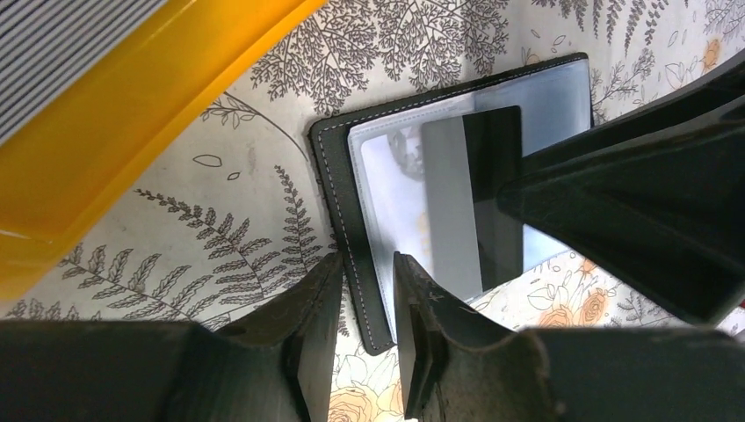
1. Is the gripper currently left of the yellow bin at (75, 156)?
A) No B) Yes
A) No
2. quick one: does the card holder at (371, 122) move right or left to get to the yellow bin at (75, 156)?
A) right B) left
B) left
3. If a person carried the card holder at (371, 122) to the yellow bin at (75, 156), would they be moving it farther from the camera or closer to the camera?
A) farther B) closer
B) closer
